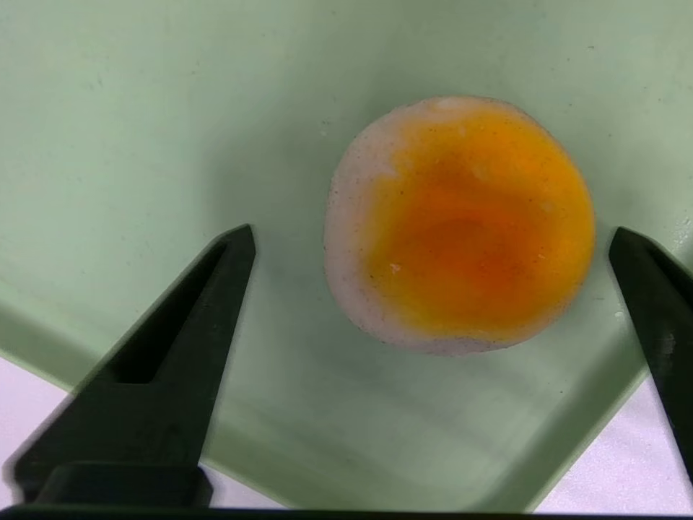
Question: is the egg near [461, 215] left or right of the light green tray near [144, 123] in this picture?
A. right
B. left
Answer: A. right

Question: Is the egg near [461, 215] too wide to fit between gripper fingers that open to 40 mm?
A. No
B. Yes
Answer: B. Yes

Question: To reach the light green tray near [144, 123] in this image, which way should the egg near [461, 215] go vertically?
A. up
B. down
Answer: A. up

